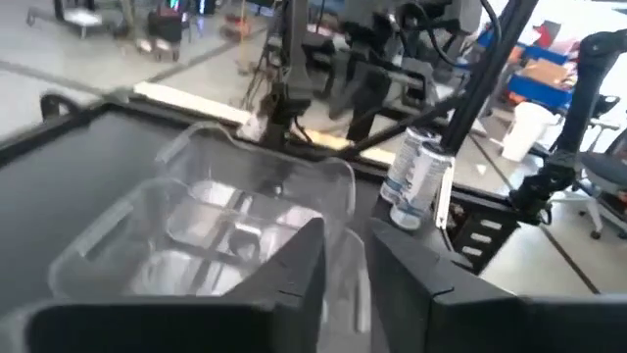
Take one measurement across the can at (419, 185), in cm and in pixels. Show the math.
Real span ~ 5.0 cm
Edge pixels: (407, 180), (435, 193)
Span in the image = sqrt((435 - 407)**2 + (193 - 180)**2) = 31 px
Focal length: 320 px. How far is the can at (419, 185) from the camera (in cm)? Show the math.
Distance from the camera = focal length * real span / span in the image = 320 * 5.0 / 31 = 51.6 cm
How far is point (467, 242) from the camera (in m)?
0.758
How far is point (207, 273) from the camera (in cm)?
38.9
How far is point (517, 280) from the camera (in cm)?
190.4
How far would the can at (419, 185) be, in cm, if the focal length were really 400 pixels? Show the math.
Distance from the camera = focal length * real span / span in the image = 400 * 5.0 / 31 = 64.5 cm
